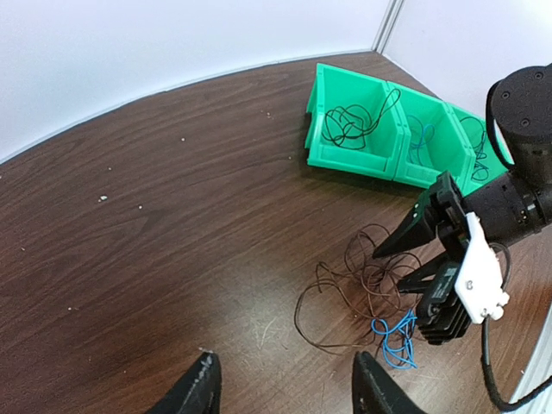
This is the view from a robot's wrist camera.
(1) how far away is the spot at pixel <220, 33> from the camera in this shot
(Unit: inches)
Solution: 17.7 inches.
(2) The spot at pixel <191, 109> — depth in inches?
Solution: 16.7 inches.
(3) What's the z-distance of the spot at pixel <293, 302> from the camera in inches?
Solution: 11.4 inches.
(4) How far is it from the spot at pixel <293, 302> over to the spot at pixel <360, 40> in inches?
Solution: 28.3 inches.
(5) Give the depth of the spot at pixel <323, 277> relative to the camera. (Unit: inches)
Solution: 12.2 inches.
(6) How far is the spot at pixel <360, 40> from where the picture was taken in inches?
Solution: 26.7 inches.
